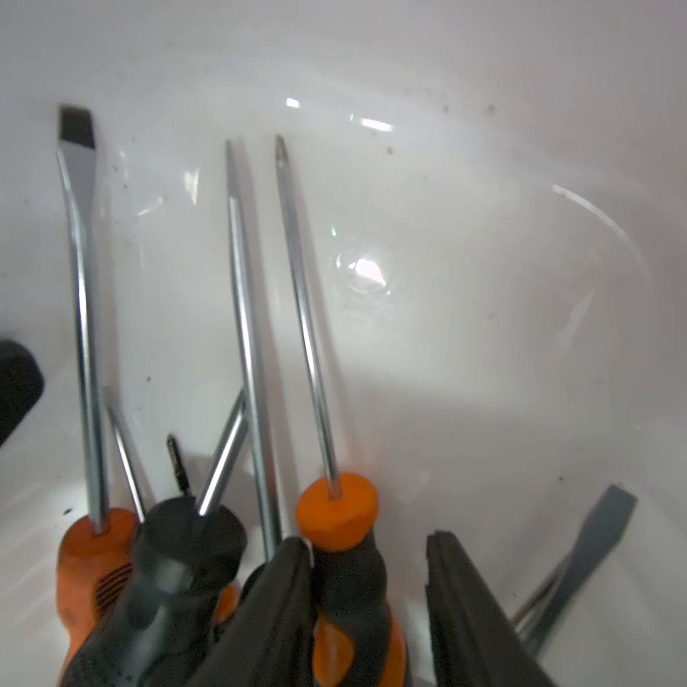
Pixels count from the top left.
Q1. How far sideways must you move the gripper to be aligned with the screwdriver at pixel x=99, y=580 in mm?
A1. 74 mm left

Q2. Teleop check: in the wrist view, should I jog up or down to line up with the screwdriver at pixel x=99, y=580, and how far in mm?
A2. 15 mm down

